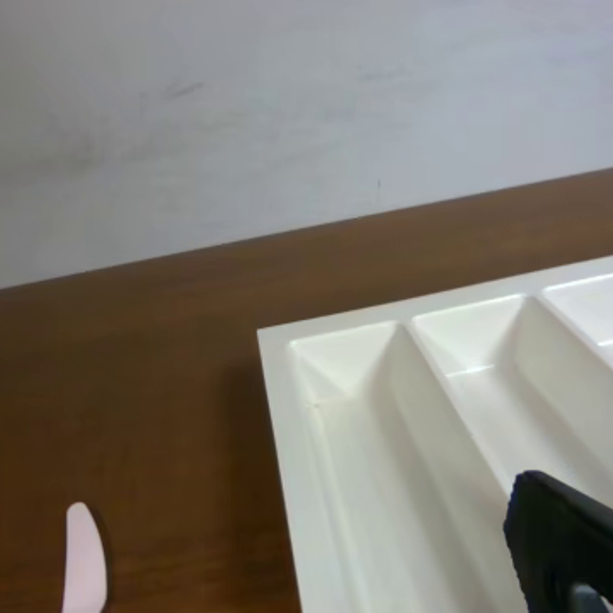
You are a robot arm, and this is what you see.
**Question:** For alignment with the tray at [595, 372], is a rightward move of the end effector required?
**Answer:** yes

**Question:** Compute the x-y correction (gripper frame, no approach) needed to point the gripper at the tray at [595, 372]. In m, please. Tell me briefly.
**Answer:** You'd move 0.18 metres right and 0.08 metres down.

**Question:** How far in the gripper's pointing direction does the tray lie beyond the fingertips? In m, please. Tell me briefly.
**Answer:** Something like 0.17 metres.

